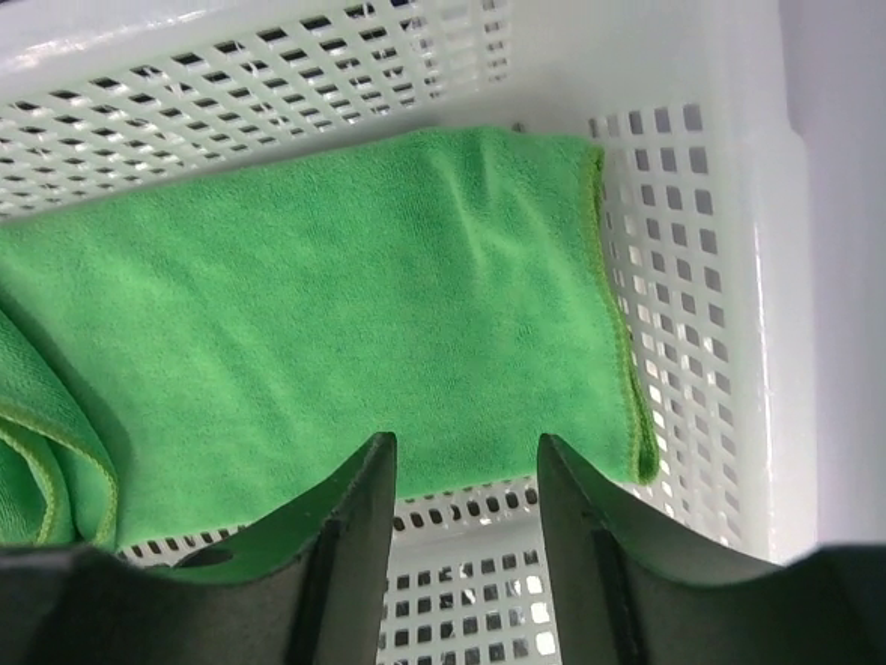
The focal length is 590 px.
**Is the green towel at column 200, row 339 to your left, gripper-wise? Write 1 for yes and 0 for no.**
1

**State the distance between the gripper fingertips and the basket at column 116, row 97.**
about 12.6 cm

**How far to go forward till I'm level with the green towel?**
about 7.6 cm

